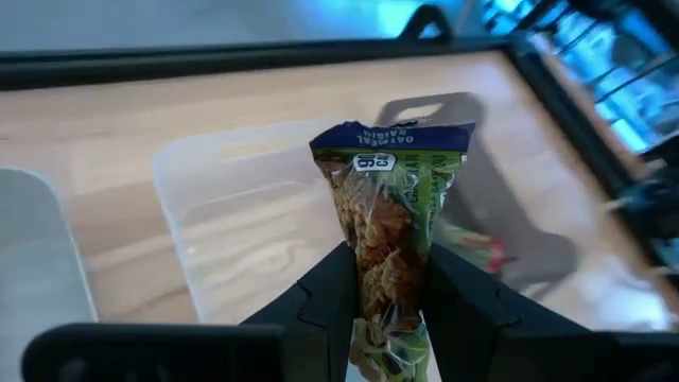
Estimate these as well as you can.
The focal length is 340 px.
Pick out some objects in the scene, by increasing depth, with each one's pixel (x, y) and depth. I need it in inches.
1. gray plastic tray: [44, 283], 8.4 in
2. clear plastic container: [248, 212], 11.3 in
3. red green snack wrapper: [485, 252], 13.2 in
4. gray plastic tray: [480, 200], 14.7 in

